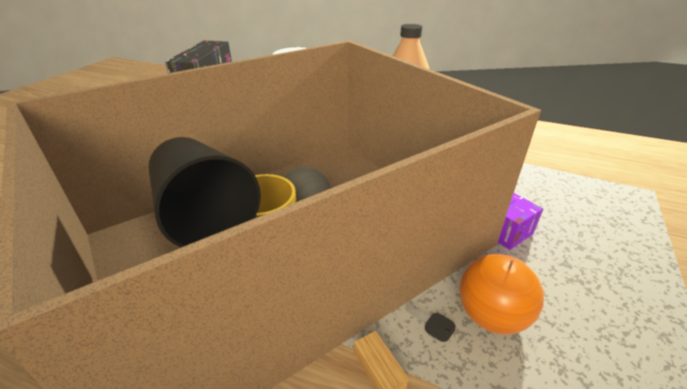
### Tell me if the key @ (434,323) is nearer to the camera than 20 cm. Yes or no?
no

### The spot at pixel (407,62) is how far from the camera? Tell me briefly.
Looks like 45.5 cm.

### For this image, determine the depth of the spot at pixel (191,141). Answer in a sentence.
It's roughly 35.1 cm from the lens.

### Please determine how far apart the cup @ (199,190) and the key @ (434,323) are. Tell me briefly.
Roughly 27.1 cm.

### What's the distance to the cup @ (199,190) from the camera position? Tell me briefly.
About 39.2 cm.

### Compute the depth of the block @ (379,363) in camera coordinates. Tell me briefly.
Roughly 30.8 cm from the viewpoint.

